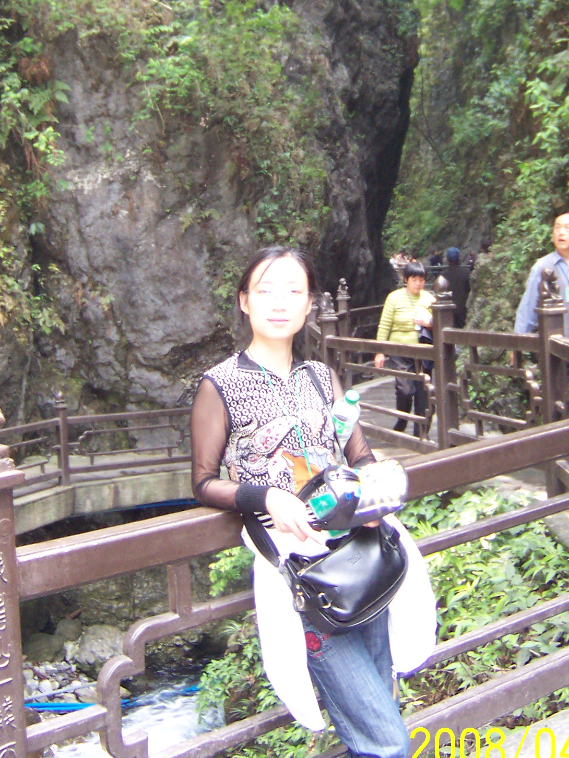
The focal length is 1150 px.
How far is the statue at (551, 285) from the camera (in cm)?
658.0
